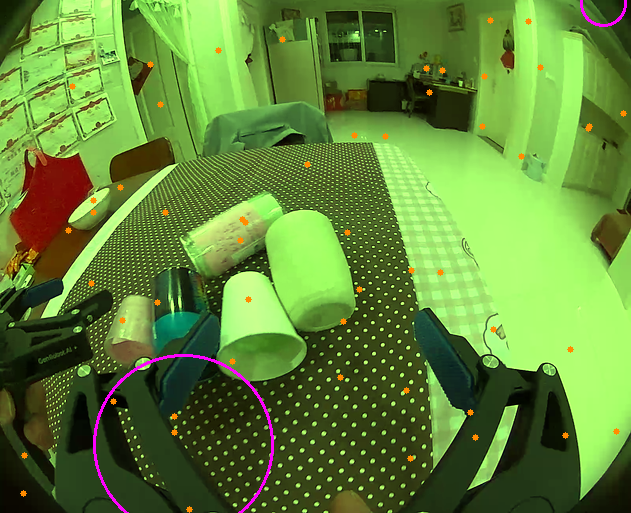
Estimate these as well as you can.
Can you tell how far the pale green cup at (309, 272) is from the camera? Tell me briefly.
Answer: About 8.1 in.
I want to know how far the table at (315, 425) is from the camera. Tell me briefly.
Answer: Estimated at 6.3 in.
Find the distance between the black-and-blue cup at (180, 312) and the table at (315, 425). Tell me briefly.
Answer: About 6.0 in, straight-line.
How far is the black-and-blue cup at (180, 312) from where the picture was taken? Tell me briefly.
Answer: About 7.3 in from the camera.
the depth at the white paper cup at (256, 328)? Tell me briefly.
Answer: Estimated at 6.5 in.
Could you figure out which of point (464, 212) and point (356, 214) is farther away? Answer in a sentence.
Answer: Point (464, 212) is the farther one.
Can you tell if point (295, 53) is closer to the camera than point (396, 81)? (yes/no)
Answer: Yes.
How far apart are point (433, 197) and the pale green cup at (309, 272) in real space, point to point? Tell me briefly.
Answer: Roughly 11.7 in.
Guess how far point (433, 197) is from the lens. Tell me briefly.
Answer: Depth: 15.3 in.
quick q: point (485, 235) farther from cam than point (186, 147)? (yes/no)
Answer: No.
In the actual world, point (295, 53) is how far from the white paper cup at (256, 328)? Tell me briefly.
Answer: Around 149.7 in.
